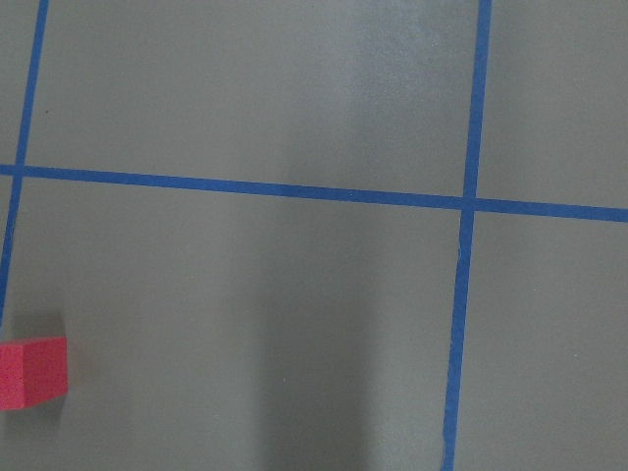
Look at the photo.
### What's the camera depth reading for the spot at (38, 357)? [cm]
36.9

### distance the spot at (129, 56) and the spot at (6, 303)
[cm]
25.3

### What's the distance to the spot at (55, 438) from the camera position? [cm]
39.9

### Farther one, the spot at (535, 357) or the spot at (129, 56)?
spot at (129, 56)

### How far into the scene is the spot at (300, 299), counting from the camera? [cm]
37.6

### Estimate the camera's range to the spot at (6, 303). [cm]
41.4

